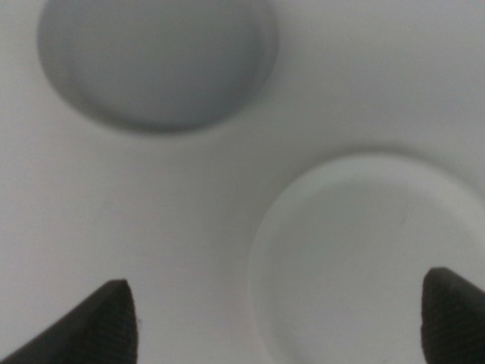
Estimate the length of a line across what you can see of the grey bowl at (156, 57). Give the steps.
Actual size: about 18.1 cm
Edges: (43, 66), (272, 66)
Size in pixels = 272 - 43 = 229 px
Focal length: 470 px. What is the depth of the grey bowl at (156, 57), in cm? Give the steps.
Depth = focal length * actual size / size in pixels = 470 * 18.1 / 229 = 37.1 cm
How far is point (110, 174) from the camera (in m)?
0.35
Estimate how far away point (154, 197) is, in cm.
35.0
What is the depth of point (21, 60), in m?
0.38
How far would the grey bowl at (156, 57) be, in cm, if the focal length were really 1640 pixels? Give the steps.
Depth = focal length * actual size / size in pixels = 1640 * 18.1 / 229 = 129.6 cm
